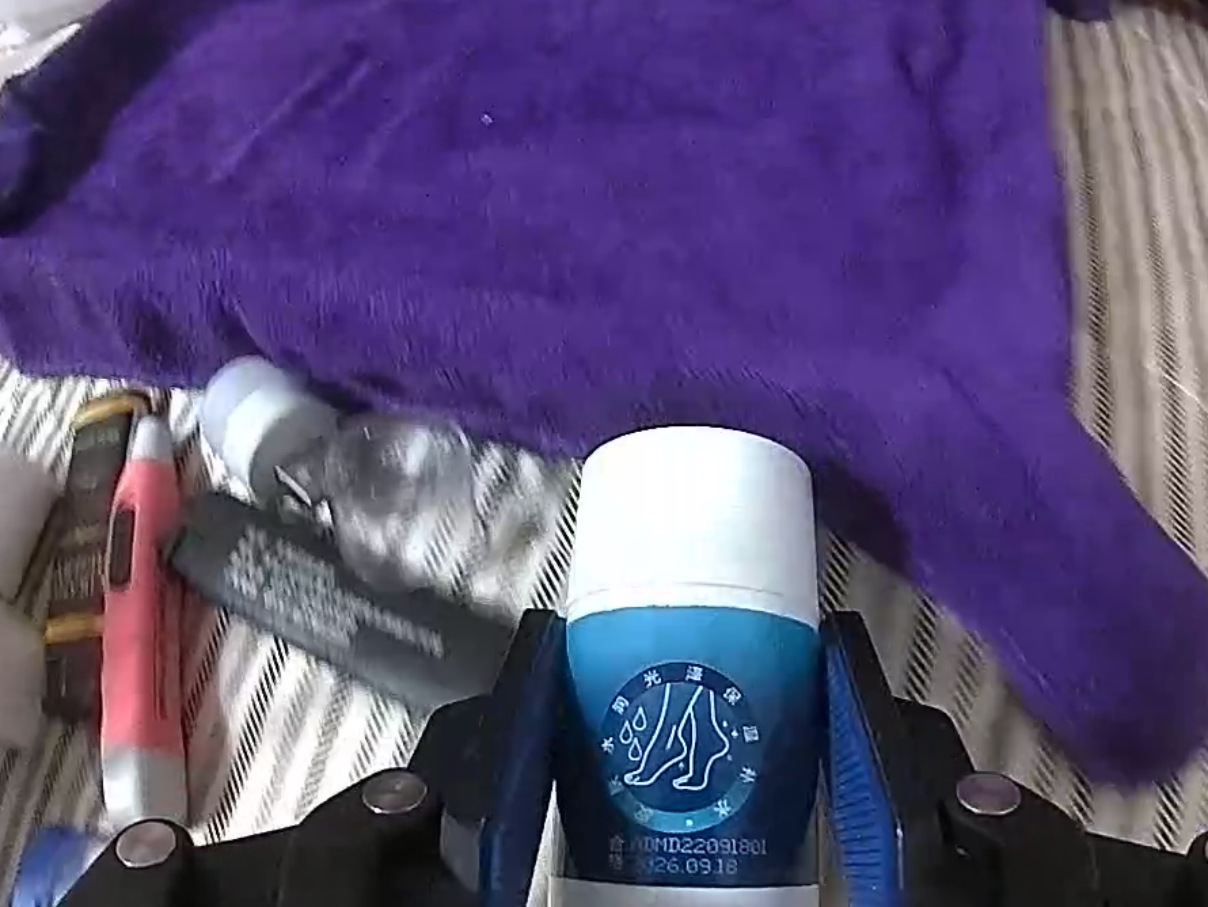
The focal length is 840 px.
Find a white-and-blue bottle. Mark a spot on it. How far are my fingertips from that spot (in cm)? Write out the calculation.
Where the fingertips would meet: pixel (698, 651), depth ≈ 12.9 cm
White-and-blue bottle: pixel (692, 716), depth ≈ 8.9 cm
Forward = object depth - fingertip depth = 8.9 - 12.9 = -4.0 cm
Right of the fingertips ≈ -0.1 cm
Down from the fingertips ≈ -0.4 cm
Total distance = sqrt(forward^2 + right^2 + down^2) = sqrt((-4.0)^2 + (-0.1)^2 + (-0.4)^2) = 4.0 cm
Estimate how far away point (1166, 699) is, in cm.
10.4
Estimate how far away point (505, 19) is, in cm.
23.5
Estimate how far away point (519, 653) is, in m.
0.099
